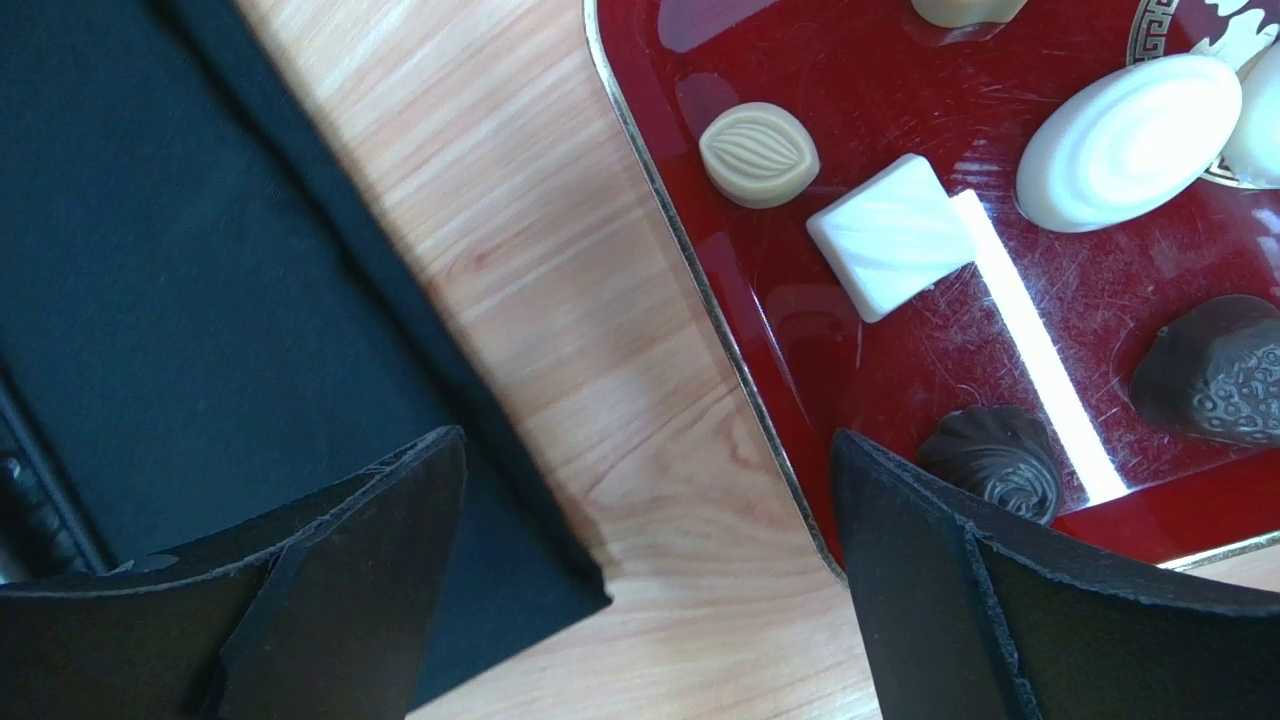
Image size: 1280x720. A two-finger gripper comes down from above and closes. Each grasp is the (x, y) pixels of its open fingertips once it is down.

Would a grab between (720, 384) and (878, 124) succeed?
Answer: No

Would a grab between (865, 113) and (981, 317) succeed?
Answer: Yes

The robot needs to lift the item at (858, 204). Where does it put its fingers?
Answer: [[796, 124], [966, 357]]

